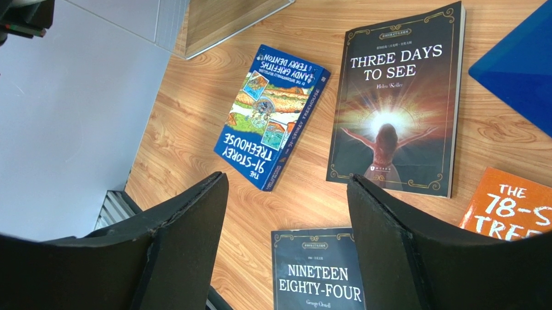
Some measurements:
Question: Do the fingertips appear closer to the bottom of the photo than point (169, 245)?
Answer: No.

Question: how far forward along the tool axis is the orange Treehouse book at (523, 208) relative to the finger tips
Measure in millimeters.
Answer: 34 mm in the pointing direction.

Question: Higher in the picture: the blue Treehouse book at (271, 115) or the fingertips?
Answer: The blue Treehouse book at (271, 115) is higher in the picture.

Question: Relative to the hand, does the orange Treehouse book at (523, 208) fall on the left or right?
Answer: It's right for the orange Treehouse book at (523, 208).

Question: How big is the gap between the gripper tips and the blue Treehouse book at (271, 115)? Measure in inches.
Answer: The blue Treehouse book at (271, 115) is 11.9 in away.

